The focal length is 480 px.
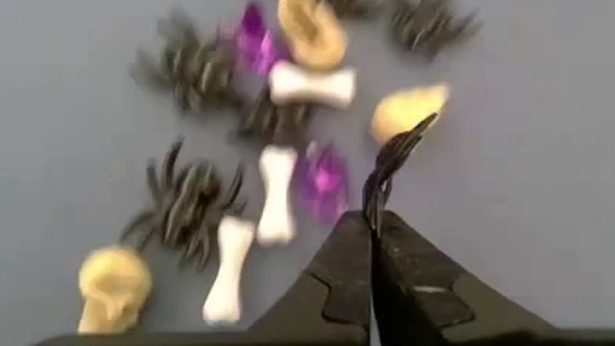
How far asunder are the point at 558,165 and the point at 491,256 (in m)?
0.037

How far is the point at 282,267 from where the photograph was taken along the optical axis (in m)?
0.123

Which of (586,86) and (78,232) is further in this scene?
(586,86)

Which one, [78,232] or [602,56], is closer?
[78,232]

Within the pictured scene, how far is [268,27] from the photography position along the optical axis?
148 millimetres

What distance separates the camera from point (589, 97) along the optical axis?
149 mm

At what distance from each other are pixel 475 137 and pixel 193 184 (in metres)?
0.083

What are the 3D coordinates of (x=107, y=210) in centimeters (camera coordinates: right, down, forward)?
(-5.2, 1.0, 12.4)

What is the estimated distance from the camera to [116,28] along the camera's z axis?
143 mm

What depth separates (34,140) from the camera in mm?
129

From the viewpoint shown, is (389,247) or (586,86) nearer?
(389,247)

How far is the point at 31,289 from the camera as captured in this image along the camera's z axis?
116mm

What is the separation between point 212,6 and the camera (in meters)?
0.149

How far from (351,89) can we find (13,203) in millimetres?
95

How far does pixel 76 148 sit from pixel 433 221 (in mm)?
99

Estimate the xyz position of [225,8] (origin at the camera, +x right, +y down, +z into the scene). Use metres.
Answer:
(-0.026, -0.052, 0.149)

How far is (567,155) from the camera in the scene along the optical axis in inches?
5.54

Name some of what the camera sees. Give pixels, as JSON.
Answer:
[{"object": "thin dark trinket", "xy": [398, 152]}]
